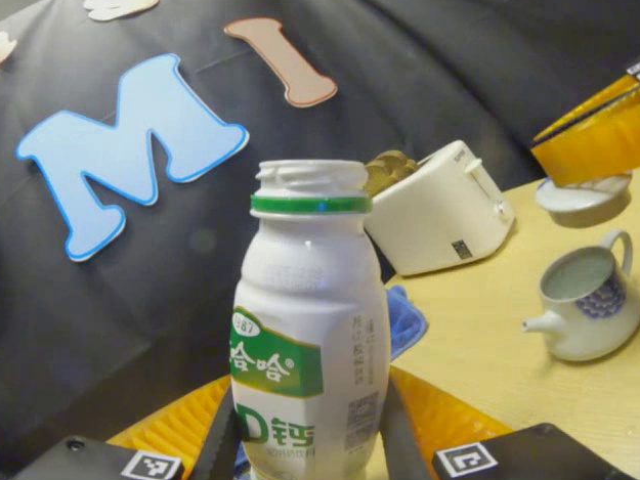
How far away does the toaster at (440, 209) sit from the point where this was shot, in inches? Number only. 16.1
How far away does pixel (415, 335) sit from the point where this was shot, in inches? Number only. 14.6
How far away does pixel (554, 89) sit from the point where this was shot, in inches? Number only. 18.1
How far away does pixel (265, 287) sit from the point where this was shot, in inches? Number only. 3.6
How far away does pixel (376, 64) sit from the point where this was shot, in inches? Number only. 26.5
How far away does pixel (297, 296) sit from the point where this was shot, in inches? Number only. 3.5
